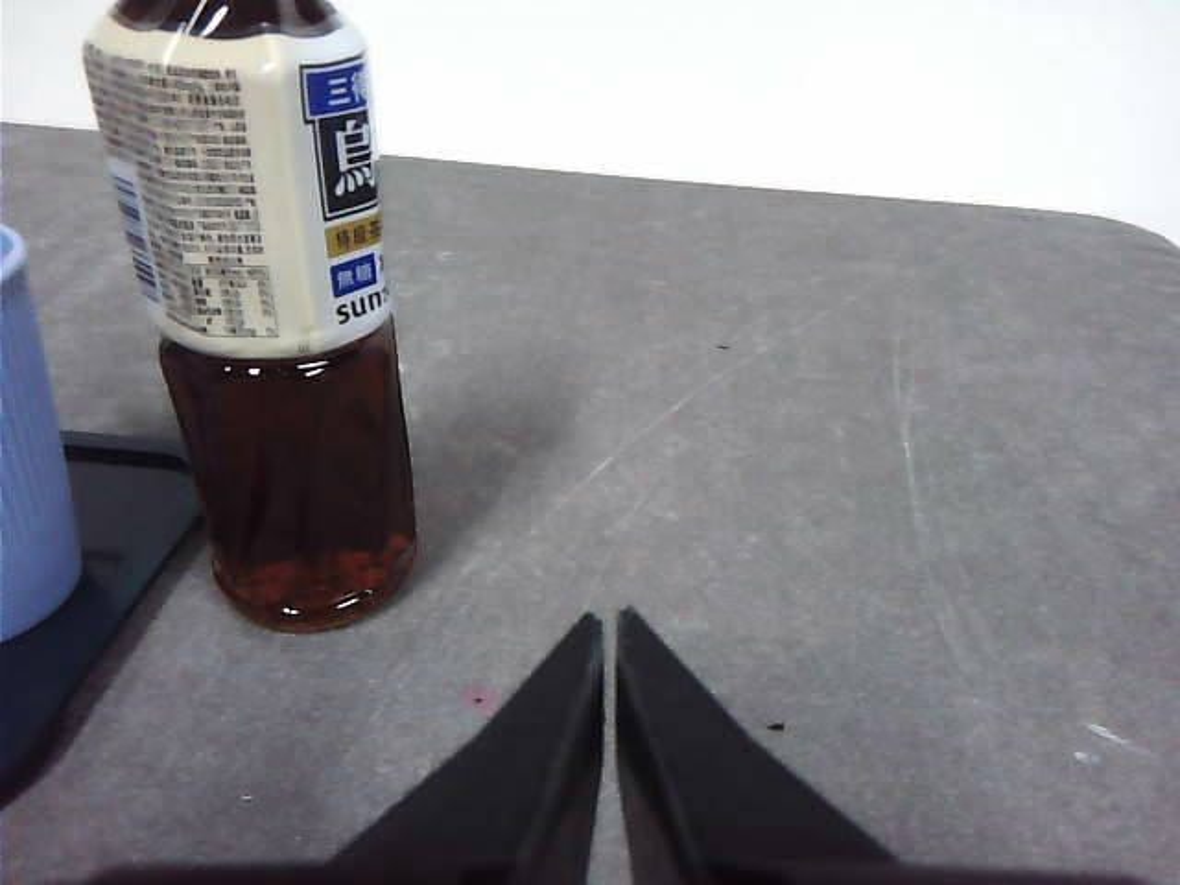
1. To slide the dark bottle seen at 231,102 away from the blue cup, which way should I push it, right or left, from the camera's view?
Right.
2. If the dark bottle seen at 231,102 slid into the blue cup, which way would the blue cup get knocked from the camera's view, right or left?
Left.
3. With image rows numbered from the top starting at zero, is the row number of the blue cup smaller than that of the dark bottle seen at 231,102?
No.
